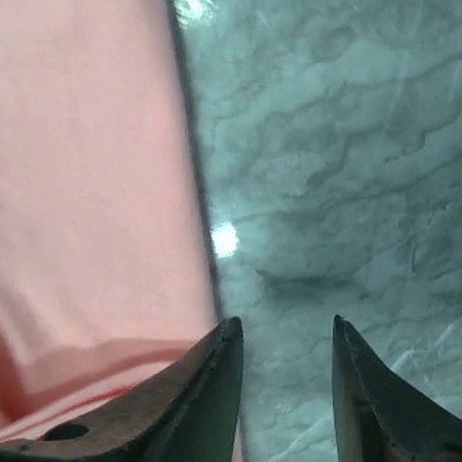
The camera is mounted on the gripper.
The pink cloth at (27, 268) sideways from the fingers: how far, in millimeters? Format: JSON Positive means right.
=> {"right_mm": -79}
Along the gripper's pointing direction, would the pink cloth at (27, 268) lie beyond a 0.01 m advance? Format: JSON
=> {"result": true}
